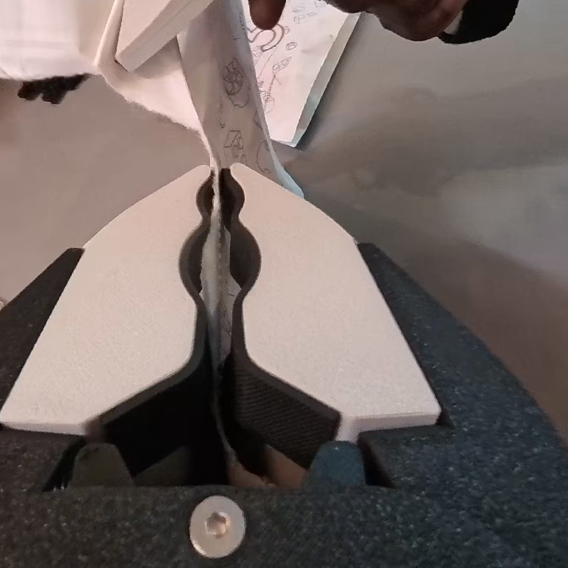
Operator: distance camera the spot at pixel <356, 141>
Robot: 0.279 meters.
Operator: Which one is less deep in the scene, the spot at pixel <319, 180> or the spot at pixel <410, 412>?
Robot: The spot at pixel <410, 412>.
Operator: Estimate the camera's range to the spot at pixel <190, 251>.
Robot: 0.094 meters.
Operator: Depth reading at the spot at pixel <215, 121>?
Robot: 0.132 meters.
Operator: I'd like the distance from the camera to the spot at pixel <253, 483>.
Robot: 0.228 meters.
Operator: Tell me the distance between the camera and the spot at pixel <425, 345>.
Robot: 0.081 meters.
